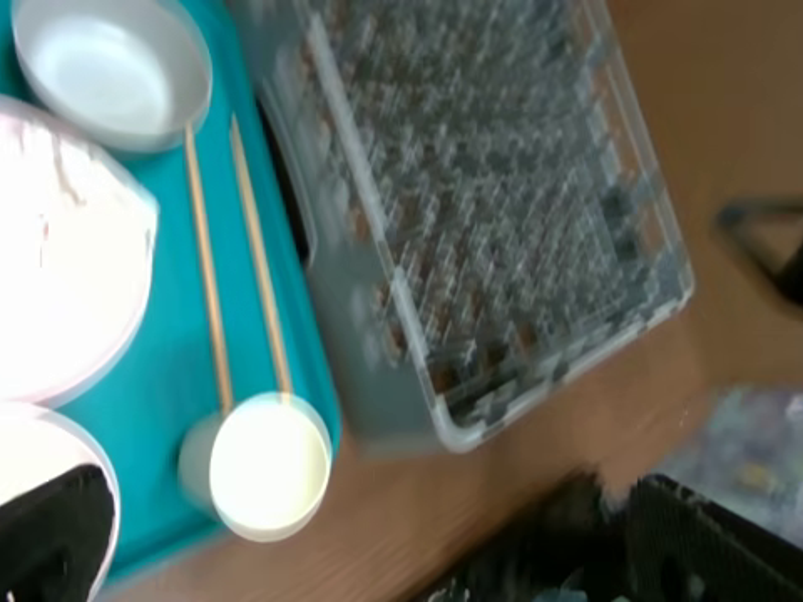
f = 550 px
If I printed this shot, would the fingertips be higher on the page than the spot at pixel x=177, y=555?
yes
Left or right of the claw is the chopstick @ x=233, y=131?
left
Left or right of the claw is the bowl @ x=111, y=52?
left
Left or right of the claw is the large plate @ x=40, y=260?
left
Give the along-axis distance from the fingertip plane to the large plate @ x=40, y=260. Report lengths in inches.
around 9.4 inches
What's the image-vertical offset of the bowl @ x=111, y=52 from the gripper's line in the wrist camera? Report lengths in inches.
up 2.5 inches
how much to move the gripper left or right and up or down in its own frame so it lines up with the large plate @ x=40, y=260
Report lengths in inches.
left 8.0 inches; down 2.0 inches
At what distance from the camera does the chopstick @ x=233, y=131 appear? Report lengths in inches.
around 17.1 inches
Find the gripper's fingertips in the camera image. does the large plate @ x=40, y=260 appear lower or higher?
higher
